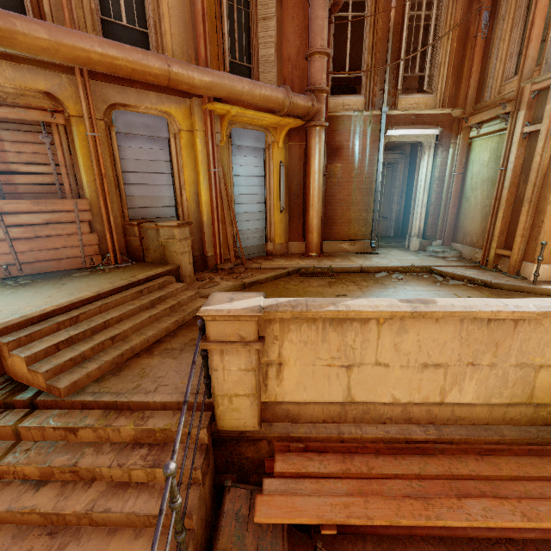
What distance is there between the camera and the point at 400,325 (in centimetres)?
281

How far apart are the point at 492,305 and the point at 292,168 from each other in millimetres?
7690

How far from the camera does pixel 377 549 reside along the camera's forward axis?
3221 mm

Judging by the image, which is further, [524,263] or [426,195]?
[426,195]

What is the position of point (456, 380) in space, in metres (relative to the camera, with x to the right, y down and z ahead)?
(1.96, 1.13, 2.98)

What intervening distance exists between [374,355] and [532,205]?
6.59 meters

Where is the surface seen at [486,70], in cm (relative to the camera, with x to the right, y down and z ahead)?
(627, -609, 817)

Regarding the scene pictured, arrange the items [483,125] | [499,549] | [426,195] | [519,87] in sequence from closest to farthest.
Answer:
1. [499,549]
2. [519,87]
3. [483,125]
4. [426,195]

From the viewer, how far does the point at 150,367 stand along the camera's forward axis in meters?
3.79

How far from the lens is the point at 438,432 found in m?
3.06

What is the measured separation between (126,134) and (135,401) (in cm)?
603

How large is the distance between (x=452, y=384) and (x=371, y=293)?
11.7ft

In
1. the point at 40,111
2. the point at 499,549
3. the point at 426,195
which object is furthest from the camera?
the point at 426,195

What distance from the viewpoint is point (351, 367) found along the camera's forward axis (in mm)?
2967

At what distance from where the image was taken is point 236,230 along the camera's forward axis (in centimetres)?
794

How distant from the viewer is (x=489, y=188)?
800 centimetres

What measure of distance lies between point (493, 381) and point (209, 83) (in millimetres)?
7243

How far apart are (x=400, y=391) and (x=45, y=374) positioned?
412 cm

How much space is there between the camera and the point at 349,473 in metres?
2.87

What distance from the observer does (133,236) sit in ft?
22.0

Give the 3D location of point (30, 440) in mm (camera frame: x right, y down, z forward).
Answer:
(-2721, 1832, 3061)

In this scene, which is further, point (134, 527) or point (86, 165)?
point (86, 165)
